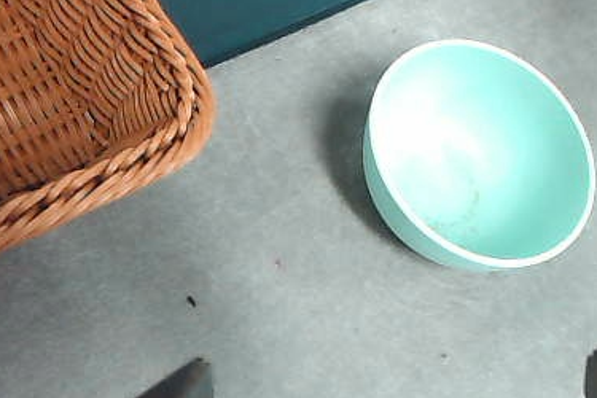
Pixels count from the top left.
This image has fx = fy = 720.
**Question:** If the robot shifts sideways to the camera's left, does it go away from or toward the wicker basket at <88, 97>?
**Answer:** toward

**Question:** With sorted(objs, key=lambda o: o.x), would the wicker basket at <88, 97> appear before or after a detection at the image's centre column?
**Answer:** before

